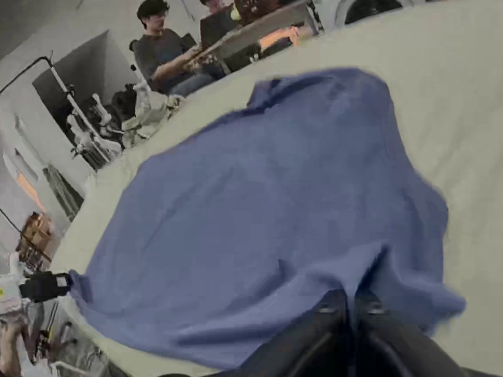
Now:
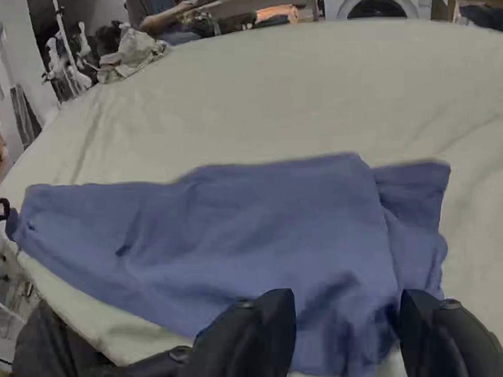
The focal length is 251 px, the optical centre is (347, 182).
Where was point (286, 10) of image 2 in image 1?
[286, 32]
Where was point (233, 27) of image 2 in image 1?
[240, 62]
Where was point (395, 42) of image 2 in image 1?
[394, 37]
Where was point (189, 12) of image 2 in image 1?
[195, 59]
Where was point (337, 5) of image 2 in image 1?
[332, 14]
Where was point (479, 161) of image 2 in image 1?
[498, 146]
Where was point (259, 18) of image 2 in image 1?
[263, 47]
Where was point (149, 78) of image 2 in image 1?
[170, 134]
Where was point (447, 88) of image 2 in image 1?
[452, 72]
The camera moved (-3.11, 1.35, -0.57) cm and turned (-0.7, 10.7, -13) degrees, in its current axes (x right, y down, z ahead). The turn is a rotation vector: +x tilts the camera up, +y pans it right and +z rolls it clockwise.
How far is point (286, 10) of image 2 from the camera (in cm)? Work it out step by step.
In image 1: (286, 32)
Lens distortion: too large to triangulate
Depth by eye ≈ 180.9 cm
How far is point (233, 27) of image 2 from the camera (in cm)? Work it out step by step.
In image 1: (240, 62)
Lens distortion: too large to triangulate
Depth by eye ≈ 163.4 cm
